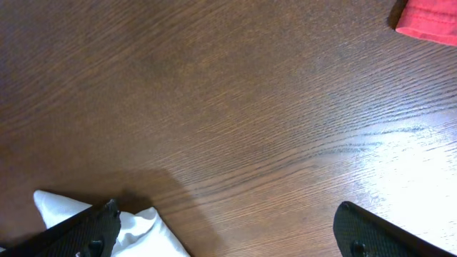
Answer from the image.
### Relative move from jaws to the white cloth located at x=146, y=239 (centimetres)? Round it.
9 cm left, 16 cm down, 12 cm forward

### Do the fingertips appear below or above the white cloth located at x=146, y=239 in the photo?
above

